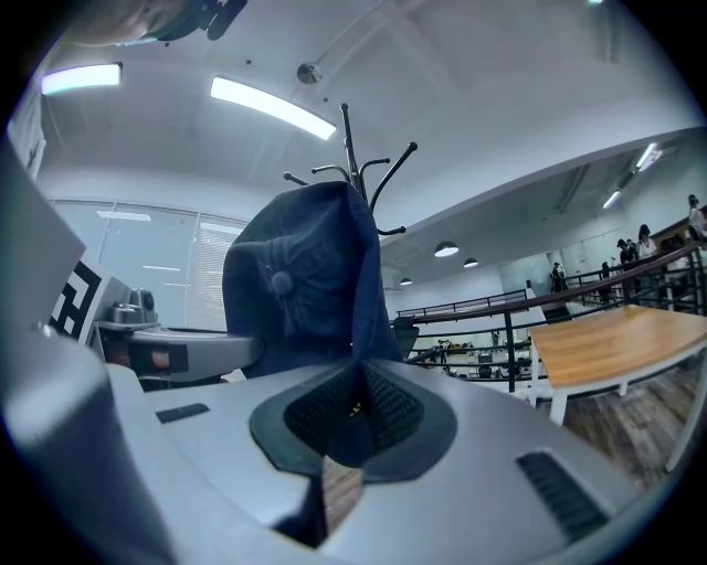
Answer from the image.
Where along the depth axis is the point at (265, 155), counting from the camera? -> 164cm from the camera.
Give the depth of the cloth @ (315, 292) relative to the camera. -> Estimated at 12cm.
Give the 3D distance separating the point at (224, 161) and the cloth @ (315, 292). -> Close to 259cm.
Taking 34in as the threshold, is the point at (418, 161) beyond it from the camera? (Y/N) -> Y
